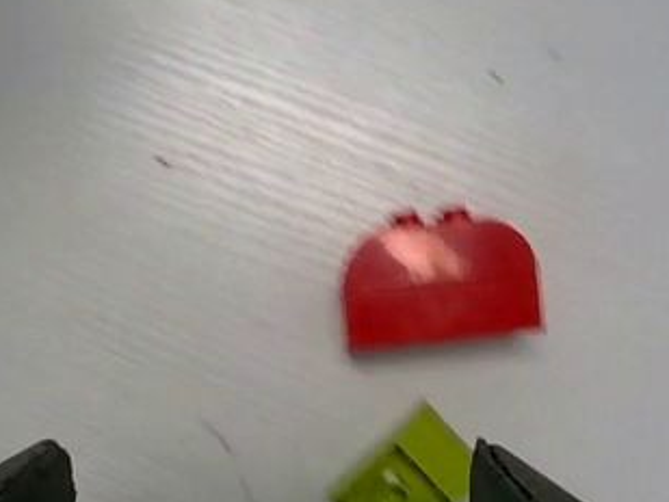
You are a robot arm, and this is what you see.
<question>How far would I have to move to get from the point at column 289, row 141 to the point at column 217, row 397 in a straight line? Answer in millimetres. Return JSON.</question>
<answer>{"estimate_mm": 94}</answer>
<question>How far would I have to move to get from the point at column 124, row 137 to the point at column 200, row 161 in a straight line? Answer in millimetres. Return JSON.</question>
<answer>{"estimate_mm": 28}</answer>
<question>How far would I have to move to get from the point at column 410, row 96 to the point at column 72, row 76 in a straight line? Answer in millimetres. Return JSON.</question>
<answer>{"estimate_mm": 120}</answer>
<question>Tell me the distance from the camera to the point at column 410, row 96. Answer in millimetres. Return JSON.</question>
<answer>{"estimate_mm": 310}</answer>
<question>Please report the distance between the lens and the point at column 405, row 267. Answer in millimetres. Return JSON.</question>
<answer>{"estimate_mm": 274}</answer>
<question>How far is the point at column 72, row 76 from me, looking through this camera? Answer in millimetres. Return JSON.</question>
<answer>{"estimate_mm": 308}</answer>
